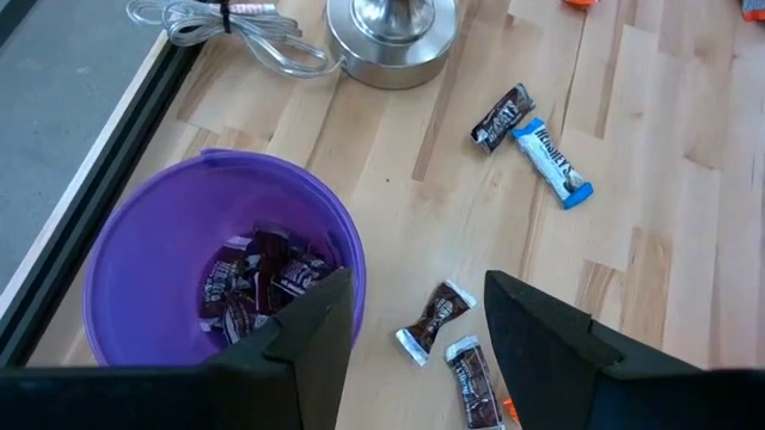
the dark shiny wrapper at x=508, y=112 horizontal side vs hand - right
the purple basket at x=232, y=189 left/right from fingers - left 11 centimeters
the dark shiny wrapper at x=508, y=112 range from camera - 37 centimeters
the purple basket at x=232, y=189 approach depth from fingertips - 15 centimeters
